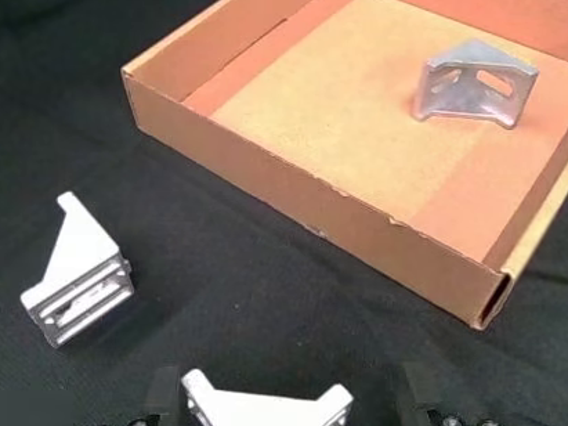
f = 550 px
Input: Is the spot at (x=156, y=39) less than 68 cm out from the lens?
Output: Yes
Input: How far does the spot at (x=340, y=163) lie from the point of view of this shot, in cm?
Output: Roughly 27.6 cm
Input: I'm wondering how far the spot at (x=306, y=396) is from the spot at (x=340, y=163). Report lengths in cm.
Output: Roughly 11.8 cm
